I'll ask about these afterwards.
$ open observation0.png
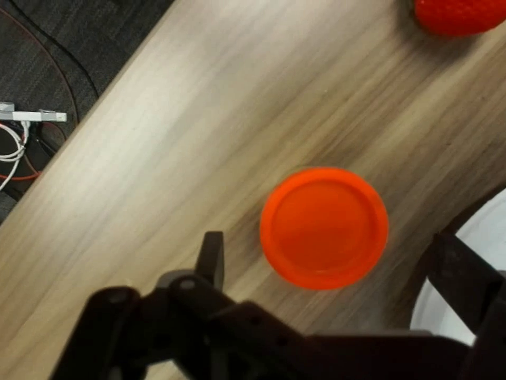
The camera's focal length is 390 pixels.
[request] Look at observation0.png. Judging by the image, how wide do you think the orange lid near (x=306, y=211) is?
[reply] 5.1 centimeters
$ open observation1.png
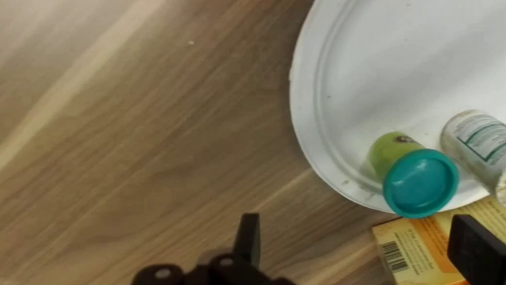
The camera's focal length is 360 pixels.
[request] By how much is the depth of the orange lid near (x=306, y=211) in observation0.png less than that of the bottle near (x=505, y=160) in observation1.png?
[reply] 6.1 centimeters
